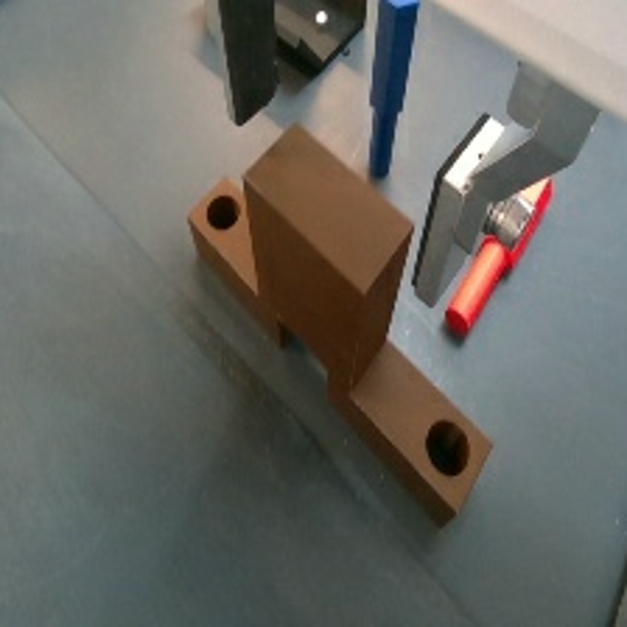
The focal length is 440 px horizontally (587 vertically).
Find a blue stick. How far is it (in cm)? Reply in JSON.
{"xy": [398, 6], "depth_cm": 21.1}
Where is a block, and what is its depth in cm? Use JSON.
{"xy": [331, 250], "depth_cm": 15.4}
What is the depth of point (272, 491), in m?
0.18
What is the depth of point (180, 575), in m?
0.14
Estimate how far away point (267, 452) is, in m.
0.20
